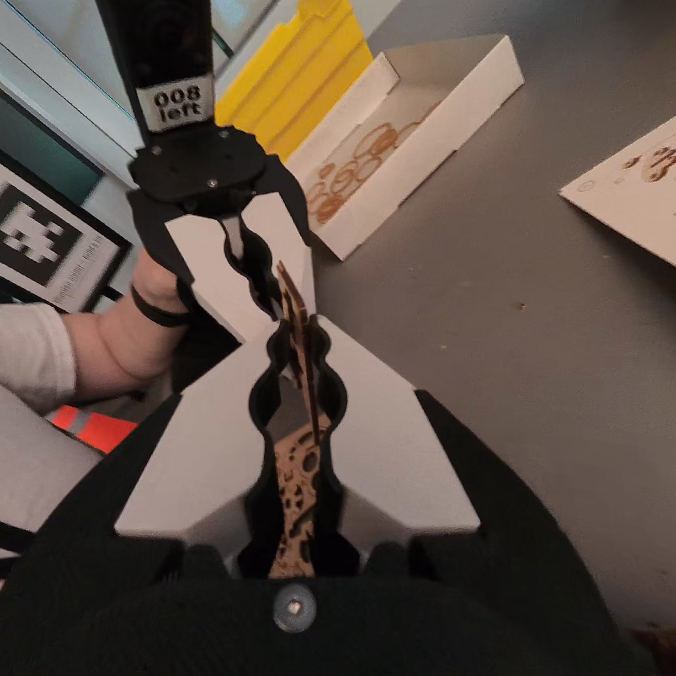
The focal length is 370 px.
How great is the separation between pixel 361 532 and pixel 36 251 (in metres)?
0.898

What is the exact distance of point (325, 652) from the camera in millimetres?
45

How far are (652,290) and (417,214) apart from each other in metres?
0.149

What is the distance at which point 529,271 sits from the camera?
0.187 meters

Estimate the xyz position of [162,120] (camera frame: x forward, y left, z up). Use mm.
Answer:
(195, 96, 118)

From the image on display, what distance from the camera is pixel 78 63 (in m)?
2.100

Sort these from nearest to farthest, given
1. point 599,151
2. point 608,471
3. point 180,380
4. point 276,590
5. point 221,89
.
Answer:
point 276,590 → point 608,471 → point 599,151 → point 180,380 → point 221,89

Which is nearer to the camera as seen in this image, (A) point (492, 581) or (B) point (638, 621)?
(A) point (492, 581)

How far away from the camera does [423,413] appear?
0.296 feet

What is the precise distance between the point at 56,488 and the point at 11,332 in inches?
6.78

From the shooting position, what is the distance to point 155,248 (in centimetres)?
17.4

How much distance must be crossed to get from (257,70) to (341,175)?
291mm

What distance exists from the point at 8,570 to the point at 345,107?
495 millimetres

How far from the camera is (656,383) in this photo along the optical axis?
0.134m

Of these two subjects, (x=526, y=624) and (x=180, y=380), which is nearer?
(x=526, y=624)

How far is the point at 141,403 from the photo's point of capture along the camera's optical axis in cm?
230.5

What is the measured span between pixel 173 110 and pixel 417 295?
16.8 cm

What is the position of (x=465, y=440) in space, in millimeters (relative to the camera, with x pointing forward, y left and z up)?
(83, -27, -23)

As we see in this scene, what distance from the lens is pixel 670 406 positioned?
12.9cm

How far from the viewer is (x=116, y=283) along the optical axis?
2499 millimetres

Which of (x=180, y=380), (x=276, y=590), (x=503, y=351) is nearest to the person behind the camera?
(x=276, y=590)

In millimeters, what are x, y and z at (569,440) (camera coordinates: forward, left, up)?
(139, -81, -37)

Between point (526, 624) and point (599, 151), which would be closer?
point (526, 624)
